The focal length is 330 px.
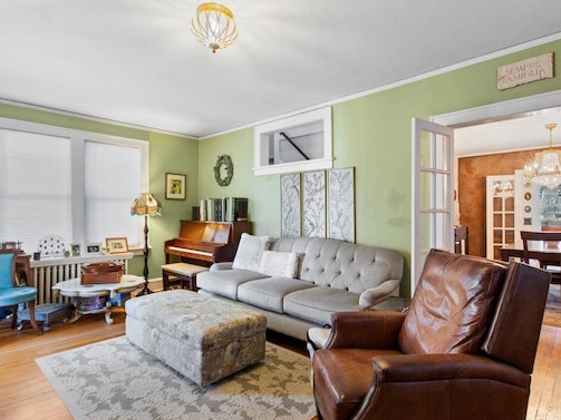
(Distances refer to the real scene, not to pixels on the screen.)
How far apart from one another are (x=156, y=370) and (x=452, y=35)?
343 cm

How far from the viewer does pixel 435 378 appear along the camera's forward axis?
1.28 metres

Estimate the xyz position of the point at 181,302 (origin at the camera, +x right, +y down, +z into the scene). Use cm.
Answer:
(-87, 82, 292)

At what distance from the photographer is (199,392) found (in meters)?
2.25

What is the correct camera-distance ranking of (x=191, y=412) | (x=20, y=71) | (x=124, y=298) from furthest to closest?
(x=124, y=298) → (x=20, y=71) → (x=191, y=412)

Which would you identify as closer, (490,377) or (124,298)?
(490,377)

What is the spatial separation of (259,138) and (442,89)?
99.5 inches

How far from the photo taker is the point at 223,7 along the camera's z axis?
2087mm

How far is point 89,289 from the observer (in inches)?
143

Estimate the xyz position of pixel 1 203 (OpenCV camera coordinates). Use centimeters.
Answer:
(-326, -8, 399)

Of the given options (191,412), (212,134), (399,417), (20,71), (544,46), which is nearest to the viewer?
(399,417)

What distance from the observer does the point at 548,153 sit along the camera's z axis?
497cm

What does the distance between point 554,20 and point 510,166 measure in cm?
495

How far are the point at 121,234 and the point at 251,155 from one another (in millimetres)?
2235

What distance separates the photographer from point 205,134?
5582mm

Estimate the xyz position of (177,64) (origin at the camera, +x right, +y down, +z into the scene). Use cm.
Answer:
(-90, -129, 296)

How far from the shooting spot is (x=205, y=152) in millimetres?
5711

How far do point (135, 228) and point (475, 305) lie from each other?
15.6ft

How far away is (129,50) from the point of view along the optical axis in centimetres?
272

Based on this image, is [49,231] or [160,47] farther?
[49,231]

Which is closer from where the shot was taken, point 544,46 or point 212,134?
point 544,46

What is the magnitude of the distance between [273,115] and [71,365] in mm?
3472

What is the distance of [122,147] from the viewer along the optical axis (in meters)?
4.93
